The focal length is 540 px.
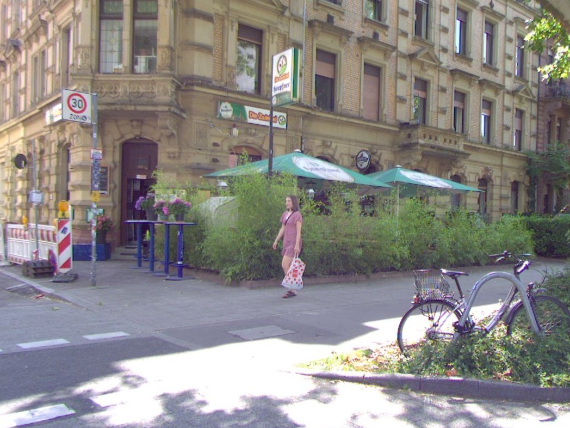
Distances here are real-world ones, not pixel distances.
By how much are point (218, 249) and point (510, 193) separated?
2108cm

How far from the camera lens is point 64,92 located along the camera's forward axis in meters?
10.5

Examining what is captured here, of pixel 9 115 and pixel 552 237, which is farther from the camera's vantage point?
pixel 9 115

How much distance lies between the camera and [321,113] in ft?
63.3

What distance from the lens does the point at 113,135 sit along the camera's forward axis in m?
16.5

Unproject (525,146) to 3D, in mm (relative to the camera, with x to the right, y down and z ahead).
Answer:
(13022, -3491, 28740)

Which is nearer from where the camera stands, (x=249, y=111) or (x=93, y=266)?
(x=93, y=266)

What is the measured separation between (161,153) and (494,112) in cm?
1802

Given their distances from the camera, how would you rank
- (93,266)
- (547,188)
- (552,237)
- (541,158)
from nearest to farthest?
(93,266)
(552,237)
(541,158)
(547,188)

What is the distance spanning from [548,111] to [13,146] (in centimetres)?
2729

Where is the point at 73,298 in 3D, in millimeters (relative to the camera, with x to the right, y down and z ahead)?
(-3556, 1365, 9248)

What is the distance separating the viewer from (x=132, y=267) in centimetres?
1399

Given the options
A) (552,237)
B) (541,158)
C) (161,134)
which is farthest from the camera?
(541,158)

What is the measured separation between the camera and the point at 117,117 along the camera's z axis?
16450 mm

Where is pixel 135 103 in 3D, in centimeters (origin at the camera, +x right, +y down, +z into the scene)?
(-411, -292, 1516)

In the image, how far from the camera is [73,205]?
16.9 meters

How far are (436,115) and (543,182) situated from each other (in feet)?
32.3

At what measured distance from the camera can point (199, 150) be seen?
53.7ft

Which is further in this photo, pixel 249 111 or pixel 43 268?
pixel 249 111

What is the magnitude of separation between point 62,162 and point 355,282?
12.2 meters

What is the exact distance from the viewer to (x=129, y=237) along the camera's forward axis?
57.6 feet

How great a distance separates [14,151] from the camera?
23.8 metres

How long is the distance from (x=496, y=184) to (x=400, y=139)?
7900mm
